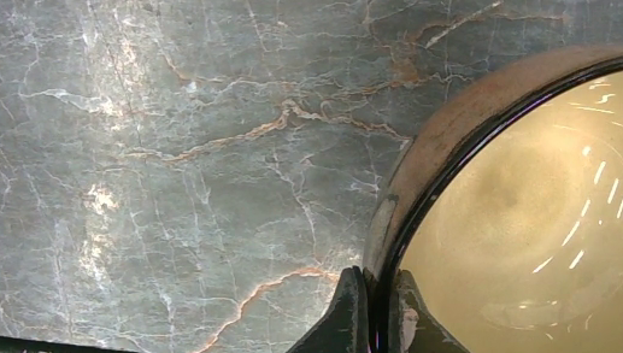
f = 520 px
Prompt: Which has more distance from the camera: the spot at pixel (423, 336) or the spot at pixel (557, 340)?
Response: The spot at pixel (557, 340)

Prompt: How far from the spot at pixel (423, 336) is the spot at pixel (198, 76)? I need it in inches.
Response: 5.3 in

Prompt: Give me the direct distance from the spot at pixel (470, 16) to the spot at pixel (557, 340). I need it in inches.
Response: 4.9 in

